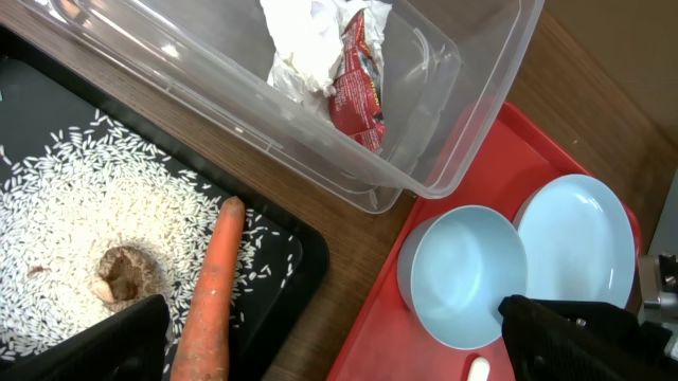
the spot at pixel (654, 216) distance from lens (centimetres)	45
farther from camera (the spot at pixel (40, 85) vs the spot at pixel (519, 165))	spot at pixel (519, 165)
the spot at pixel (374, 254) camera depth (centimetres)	31
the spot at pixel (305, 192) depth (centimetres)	29
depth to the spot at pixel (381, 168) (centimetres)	20
